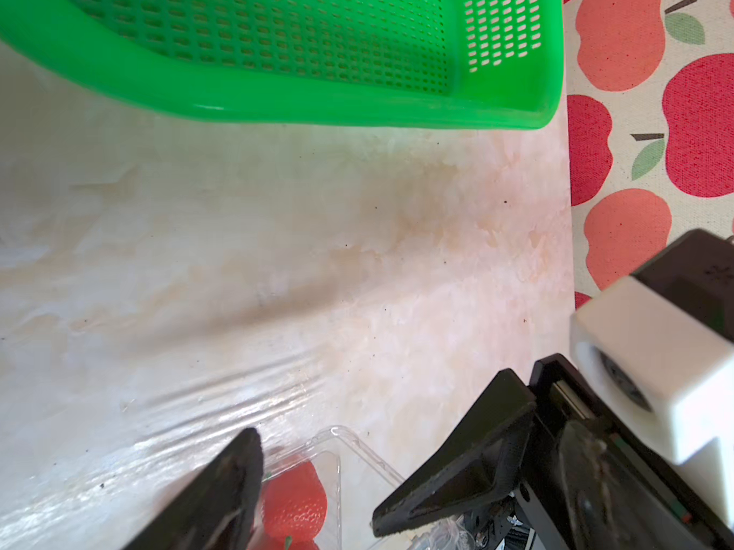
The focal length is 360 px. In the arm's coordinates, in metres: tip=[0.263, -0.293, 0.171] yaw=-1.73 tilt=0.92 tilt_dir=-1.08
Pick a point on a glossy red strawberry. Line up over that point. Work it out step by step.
Glossy red strawberry: at (292, 494)
Spot straight below the gripper: (203, 341)
Offset right in the image ≈ 0.041 m
Offset up in the image ≈ -0.087 m
Image right, in the arm's axes = (cos(yaw), sin(yaw)) = (cos(-1.73), sin(-1.73)) = (-0.159, -0.987)
Image up, in the arm's axes = (-sin(yaw), cos(yaw)) = (0.987, -0.159)
Move = offset right · image right + offset up · image up = 0.041 · (-0.159, -0.987) + (-0.087) · (0.987, -0.159) = (-0.092, -0.027) m
Goal = tip + move = (0.263, -0.293) + (-0.092, -0.027) = (0.171, -0.320) m
Length of the move = √((-0.092)² + (-0.027)²) = 0.096 m
Lined up before the move (within 0.02 m)? 0.096 ≥ 0.02, so no
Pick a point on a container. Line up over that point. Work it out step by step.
Container: at (332, 22)
Spot straight below the gripper: (203, 341)
Offset right in the image ≈ 0.078 m
Offset up in the image ≈ 0.202 m
Image right, in the arm's axes = (cos(yaw), sin(yaw)) = (cos(-1.73), sin(-1.73)) = (-0.159, -0.987)
Image up, in the arm's axes = (-sin(yaw), cos(yaw)) = (0.987, -0.159)
Move = offset right · image right + offset up · image up = 0.078 · (-0.159, -0.987) + 0.202 · (0.987, -0.159) = (0.187, -0.109) m
Goal = tip + move = (0.263, -0.293) + (0.187, -0.109) = (0.450, -0.402) m
Length of the move = √(0.187² + (-0.109)²) = 0.216 m
Lined up before the move (within 0.02 m)? 0.216 ≥ 0.02, so no
